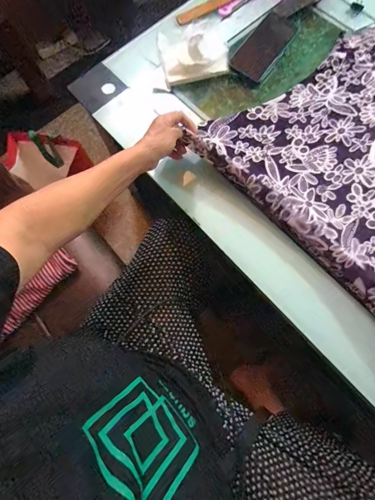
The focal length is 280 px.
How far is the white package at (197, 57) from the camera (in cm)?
56.2
